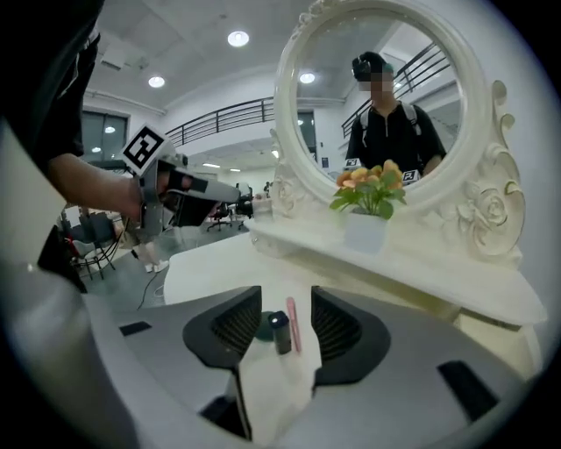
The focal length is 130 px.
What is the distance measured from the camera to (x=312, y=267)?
333 mm

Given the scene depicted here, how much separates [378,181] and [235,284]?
0.35m

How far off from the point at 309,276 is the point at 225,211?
3512 mm

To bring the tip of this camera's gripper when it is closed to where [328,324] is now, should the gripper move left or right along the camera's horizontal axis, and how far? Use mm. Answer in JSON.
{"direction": "right", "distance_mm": 38}

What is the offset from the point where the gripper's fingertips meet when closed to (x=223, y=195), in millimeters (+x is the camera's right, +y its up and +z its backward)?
(-86, 95, -82)

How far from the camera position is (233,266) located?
36.0cm

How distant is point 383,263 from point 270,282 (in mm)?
231

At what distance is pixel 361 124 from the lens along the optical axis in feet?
2.00

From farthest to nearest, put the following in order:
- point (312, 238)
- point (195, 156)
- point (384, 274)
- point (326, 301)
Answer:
1. point (195, 156)
2. point (312, 238)
3. point (384, 274)
4. point (326, 301)

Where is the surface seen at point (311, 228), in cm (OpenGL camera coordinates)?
(7.5, -1.4, -35.9)

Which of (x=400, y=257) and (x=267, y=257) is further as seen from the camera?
(x=267, y=257)

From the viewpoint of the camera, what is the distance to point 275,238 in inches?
13.38

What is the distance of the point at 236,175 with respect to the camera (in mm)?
4865

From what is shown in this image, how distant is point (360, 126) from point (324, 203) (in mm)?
680

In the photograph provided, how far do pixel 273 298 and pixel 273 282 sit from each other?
0.05m

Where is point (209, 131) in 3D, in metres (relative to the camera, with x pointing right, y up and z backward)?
(-2.364, 2.935, -3.386)

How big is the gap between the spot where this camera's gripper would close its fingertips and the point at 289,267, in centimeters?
24.9

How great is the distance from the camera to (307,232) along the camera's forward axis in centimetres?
32.9

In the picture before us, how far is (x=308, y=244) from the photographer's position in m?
0.27

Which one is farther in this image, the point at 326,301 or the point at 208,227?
the point at 208,227

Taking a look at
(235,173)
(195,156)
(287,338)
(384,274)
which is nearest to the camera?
(287,338)

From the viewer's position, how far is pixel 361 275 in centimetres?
27.3

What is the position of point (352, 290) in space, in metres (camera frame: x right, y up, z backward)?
(0.142, -0.139, -0.240)

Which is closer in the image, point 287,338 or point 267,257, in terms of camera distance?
point 287,338

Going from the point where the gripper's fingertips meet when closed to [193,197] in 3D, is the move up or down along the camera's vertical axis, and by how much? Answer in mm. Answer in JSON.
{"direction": "up", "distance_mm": 93}

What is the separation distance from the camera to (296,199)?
41.8 centimetres

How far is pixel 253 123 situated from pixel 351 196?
4389 mm
